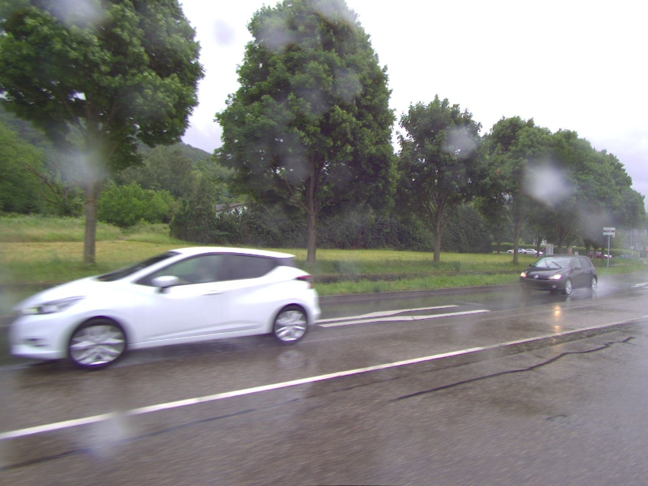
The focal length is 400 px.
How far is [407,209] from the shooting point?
23.6 m

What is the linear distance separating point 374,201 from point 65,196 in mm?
44201

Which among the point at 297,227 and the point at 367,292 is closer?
the point at 367,292

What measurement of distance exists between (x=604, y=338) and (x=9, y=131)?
69.7m

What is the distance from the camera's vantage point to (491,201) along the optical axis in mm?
31097

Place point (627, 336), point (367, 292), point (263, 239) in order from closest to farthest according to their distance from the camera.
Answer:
point (627, 336) < point (367, 292) < point (263, 239)

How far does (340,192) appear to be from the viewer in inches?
807

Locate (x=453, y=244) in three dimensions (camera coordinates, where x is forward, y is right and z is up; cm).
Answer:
(7659, 2542, -30)

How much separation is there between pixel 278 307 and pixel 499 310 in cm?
673

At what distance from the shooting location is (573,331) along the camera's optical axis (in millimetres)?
7694

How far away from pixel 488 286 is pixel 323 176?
934 cm

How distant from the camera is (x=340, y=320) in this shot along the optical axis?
6.72 meters

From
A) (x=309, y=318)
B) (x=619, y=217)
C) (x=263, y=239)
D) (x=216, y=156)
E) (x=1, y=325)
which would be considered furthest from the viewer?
(x=263, y=239)

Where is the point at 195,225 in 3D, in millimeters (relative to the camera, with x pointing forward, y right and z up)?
(43903, -13674, 1777)

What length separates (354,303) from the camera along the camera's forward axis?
22.3 ft

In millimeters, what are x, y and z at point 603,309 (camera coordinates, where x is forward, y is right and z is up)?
(10685, 7854, -1785)

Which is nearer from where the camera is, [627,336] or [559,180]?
[627,336]

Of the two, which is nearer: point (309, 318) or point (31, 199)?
point (309, 318)

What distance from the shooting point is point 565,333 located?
7525 mm

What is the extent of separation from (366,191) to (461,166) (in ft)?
18.4

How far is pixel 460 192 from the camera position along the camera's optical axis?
25648 mm

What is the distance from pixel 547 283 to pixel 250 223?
38521 millimetres

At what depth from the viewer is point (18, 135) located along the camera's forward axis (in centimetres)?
5806
